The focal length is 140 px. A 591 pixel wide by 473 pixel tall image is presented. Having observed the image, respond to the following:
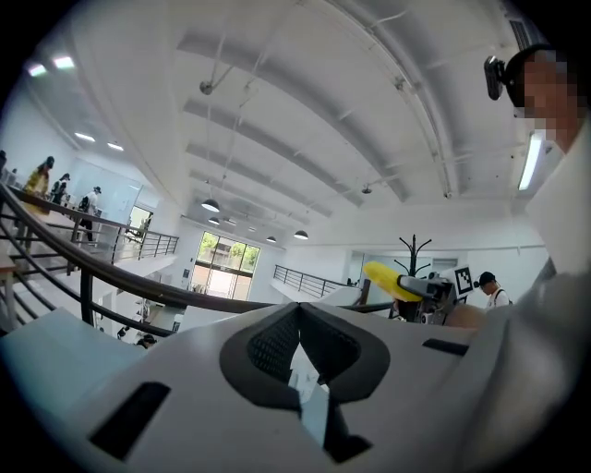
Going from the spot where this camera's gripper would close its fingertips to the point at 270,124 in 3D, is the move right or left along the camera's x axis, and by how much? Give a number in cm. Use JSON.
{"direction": "left", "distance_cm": 56.7}

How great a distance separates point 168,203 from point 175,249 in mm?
3295

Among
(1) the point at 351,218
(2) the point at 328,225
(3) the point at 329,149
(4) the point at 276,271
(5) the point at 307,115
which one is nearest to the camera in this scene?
(5) the point at 307,115

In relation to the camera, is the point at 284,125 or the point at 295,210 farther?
the point at 295,210

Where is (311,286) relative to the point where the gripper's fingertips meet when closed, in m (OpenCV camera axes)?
(0.584, 2.062, 5.398)

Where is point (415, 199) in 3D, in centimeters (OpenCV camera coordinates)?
(321.1, -99.2, 307.7)

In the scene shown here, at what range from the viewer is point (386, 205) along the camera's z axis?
395.0 cm

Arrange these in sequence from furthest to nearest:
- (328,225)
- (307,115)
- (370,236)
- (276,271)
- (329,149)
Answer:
(276,271) > (328,225) > (370,236) > (329,149) > (307,115)

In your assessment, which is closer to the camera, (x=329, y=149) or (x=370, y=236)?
(x=329, y=149)

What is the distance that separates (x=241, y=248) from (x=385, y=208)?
276.09 inches

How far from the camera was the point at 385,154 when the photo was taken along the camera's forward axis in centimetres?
232.6

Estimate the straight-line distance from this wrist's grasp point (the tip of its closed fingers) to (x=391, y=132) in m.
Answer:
2.98

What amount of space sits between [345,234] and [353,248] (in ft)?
2.08

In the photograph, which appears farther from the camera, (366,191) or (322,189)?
(322,189)

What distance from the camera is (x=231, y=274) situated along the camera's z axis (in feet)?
23.97

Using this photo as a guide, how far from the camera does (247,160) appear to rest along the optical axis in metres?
3.68

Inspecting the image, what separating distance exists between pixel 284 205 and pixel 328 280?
3487 millimetres

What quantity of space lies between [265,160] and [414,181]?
387.8 cm

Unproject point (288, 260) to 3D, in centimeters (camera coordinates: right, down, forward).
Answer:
(-44.5, 132.0, 708.6)

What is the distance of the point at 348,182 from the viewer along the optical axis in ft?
12.29

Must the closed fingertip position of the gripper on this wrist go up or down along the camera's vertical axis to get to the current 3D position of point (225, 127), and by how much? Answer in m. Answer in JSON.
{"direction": "up", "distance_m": 2.380}

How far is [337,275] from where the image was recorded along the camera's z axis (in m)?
4.79

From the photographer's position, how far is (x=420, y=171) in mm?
2280

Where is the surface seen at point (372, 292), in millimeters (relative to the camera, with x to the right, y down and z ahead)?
(3019, 2290, 4972)

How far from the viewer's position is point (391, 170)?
8.697ft

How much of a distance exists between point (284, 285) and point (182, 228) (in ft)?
19.66

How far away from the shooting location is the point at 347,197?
4201 millimetres
